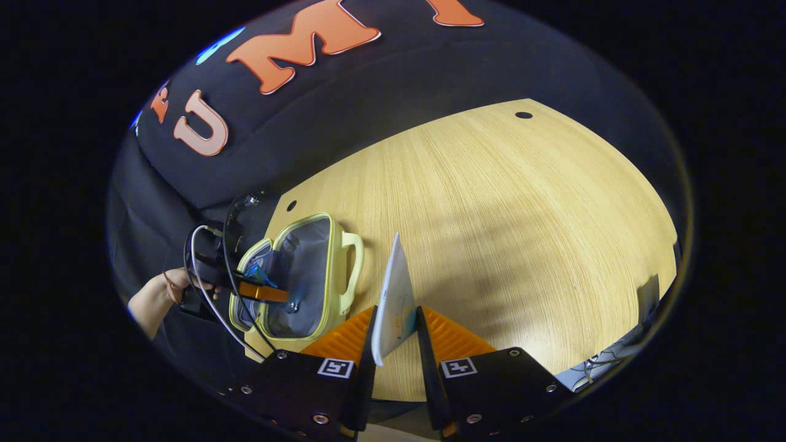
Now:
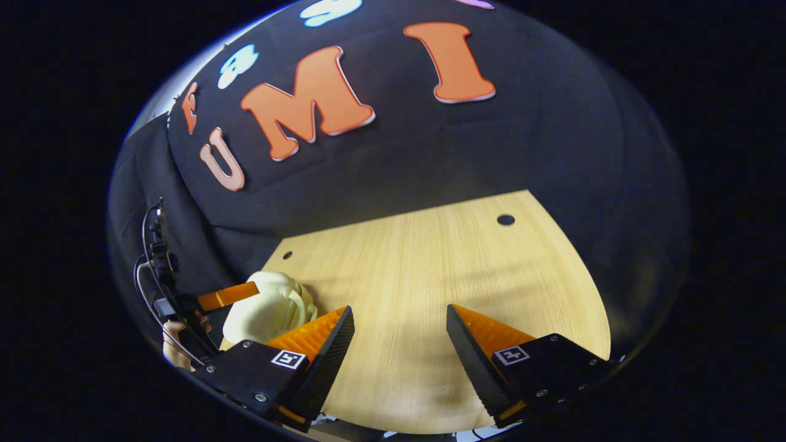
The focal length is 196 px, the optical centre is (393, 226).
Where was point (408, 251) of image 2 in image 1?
[439, 154]
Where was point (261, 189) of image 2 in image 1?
[250, 137]
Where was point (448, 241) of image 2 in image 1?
[475, 139]
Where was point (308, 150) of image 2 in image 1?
[307, 74]
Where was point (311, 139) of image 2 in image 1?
[310, 62]
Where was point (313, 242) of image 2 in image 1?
[319, 181]
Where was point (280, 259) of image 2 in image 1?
[284, 213]
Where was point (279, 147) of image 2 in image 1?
[272, 79]
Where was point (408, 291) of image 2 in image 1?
[462, 184]
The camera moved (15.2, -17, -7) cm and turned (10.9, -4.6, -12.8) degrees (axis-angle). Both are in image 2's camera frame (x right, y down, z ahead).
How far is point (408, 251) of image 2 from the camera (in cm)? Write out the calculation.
Match in image 1: (439, 154)
Lens distortion: too large to triangulate
Depth by eye ≈ 57.0 cm
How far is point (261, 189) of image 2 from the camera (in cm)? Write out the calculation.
Match in image 1: (250, 137)
Lens distortion: too large to triangulate
Depth by eye ≈ 61.4 cm
